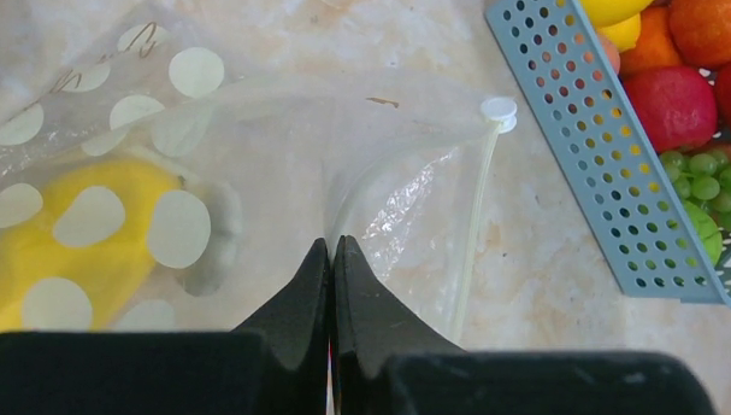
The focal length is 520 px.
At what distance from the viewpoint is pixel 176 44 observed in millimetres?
308

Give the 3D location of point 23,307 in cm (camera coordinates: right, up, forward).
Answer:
(-14.7, -4.3, 21.6)

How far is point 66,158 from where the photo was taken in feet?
0.890

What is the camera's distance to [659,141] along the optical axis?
0.430 metres

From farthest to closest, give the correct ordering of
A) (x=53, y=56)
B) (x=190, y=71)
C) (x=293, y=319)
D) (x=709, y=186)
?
(x=709, y=186) → (x=190, y=71) → (x=53, y=56) → (x=293, y=319)

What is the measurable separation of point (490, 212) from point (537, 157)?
0.072 metres

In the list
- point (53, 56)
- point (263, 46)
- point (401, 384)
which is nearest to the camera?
point (401, 384)

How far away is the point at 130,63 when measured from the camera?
29.2cm

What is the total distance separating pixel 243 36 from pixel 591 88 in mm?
247

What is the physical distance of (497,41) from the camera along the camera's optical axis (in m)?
0.435

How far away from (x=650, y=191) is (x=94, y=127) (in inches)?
14.58

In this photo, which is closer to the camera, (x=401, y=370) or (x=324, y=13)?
(x=401, y=370)

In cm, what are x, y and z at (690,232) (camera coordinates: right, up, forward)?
(22.3, -1.7, 36.9)

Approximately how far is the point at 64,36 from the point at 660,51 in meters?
0.454

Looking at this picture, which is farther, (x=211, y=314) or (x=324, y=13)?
(x=324, y=13)

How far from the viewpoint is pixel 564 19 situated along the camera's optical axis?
0.369 metres

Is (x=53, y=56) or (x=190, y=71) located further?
(x=190, y=71)

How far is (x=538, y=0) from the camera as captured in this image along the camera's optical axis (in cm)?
37.9

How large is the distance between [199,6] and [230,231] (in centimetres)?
14.4

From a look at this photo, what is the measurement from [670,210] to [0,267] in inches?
15.85

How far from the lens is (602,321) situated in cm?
43.3

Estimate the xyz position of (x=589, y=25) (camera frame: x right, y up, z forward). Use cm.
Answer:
(15.3, 12.4, 35.8)

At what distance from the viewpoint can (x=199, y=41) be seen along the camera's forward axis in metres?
0.315
